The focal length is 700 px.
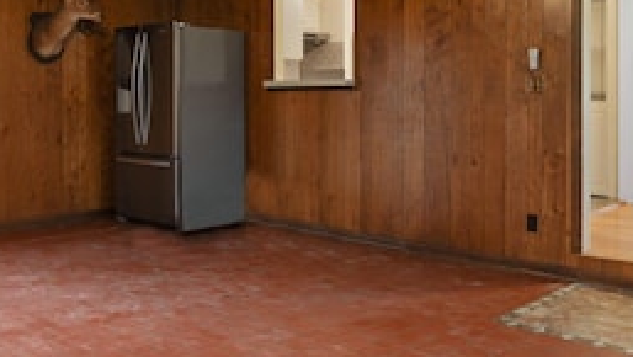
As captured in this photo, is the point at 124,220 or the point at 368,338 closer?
the point at 368,338

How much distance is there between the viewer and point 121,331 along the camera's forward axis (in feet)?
11.4

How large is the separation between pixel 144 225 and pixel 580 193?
3.55 m

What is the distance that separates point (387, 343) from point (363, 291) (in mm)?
857

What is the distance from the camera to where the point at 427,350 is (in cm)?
334

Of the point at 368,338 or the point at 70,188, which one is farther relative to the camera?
the point at 70,188

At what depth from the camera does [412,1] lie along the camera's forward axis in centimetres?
514

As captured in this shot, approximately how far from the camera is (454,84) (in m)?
4.98

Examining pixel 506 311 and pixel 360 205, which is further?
pixel 360 205

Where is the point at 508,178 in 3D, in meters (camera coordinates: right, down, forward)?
(1.25, -0.02, 4.78)

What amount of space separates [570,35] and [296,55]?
260cm

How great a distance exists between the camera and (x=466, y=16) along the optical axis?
16.0 ft

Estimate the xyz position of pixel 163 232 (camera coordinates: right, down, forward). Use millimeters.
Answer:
(-1286, 432, 5862)

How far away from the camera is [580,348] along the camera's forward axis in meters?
3.41

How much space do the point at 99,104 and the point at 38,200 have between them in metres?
1.04

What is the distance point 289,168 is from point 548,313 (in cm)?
276

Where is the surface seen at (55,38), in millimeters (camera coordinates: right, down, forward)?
(-2231, -1200, 5751)

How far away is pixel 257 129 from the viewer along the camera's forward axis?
20.8 feet

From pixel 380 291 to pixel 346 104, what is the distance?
1887 millimetres

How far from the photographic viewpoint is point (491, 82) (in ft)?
15.7

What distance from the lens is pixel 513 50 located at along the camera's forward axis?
4668mm
